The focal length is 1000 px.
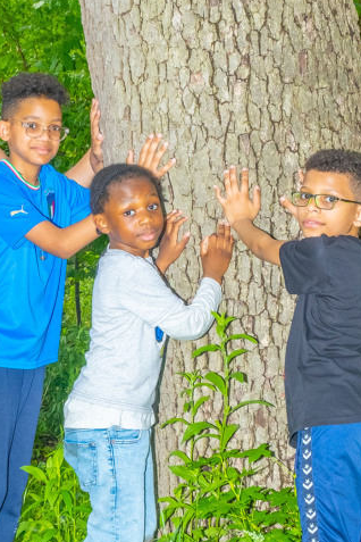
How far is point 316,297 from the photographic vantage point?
273cm

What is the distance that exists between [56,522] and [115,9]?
6.09 feet

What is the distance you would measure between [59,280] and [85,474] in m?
0.72

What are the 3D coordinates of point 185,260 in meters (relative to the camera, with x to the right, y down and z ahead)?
(0.02, -0.03, 3.20)

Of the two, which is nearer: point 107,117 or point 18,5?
point 107,117

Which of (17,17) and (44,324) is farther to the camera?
(17,17)

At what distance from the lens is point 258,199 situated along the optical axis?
312cm

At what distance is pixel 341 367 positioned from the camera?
2702mm

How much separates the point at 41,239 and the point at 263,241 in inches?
28.0

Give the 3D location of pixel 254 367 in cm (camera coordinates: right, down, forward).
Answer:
(24, 31, 321)

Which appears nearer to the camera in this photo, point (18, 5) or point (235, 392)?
point (235, 392)

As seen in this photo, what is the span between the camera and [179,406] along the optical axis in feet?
10.8

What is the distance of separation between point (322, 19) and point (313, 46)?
0.10 m

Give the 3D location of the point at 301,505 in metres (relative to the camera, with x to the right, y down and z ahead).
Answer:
(0.33, 0.65, 2.75)

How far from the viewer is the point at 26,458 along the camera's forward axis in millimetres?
3480

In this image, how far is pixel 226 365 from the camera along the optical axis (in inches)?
122

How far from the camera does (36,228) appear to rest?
3158 millimetres

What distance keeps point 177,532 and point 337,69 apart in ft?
5.07

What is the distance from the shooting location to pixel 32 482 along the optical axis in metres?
4.36

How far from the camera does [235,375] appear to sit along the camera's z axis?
310cm

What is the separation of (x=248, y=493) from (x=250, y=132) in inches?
44.0
